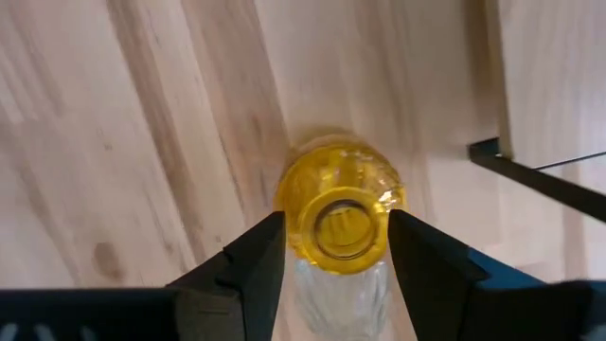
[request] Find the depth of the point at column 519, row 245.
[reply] Close to 22.2 centimetres.
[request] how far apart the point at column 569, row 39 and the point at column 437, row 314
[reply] 15.3 centimetres
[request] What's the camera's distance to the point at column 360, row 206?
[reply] Approximately 11.4 centimetres.
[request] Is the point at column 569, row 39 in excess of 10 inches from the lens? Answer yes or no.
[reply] No
